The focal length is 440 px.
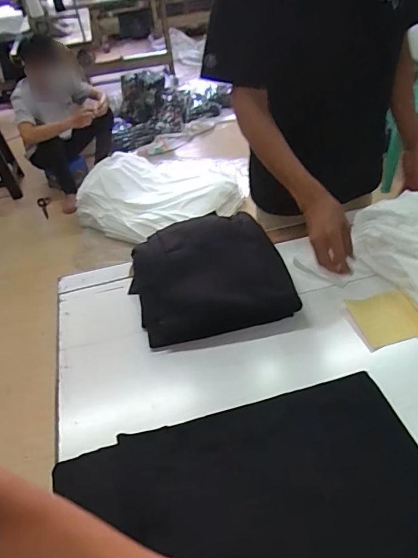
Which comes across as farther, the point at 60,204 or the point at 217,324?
the point at 60,204

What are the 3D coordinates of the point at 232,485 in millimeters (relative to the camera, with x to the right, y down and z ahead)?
(32, 280, 593)

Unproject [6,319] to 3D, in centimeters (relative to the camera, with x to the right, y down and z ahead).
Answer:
(-89.7, 17.8, 193.1)

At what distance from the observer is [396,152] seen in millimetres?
1055

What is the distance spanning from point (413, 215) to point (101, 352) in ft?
2.01

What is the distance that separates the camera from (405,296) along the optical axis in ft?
2.50

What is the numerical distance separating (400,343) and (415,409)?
10.5 cm

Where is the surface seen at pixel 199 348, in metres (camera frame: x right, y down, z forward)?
(-0.016, 0.122, 0.769)

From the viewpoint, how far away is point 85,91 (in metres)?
2.50

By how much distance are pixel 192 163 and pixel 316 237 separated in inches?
70.80

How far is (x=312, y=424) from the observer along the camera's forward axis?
63.6 cm

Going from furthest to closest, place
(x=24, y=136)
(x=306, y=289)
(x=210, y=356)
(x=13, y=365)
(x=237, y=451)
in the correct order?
(x=24, y=136), (x=13, y=365), (x=306, y=289), (x=210, y=356), (x=237, y=451)

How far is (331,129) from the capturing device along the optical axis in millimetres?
992

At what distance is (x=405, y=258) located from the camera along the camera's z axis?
0.78m

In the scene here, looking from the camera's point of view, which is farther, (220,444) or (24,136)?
(24,136)

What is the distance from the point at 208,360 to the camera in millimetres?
738

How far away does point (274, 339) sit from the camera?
752 millimetres

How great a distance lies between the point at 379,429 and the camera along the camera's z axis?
1.998ft

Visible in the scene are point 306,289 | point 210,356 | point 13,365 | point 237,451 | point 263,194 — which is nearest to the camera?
point 237,451

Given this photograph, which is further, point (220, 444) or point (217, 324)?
point (217, 324)

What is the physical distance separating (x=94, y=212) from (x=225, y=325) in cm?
169.8

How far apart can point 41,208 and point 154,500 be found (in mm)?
2397

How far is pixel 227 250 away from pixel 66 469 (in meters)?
0.47
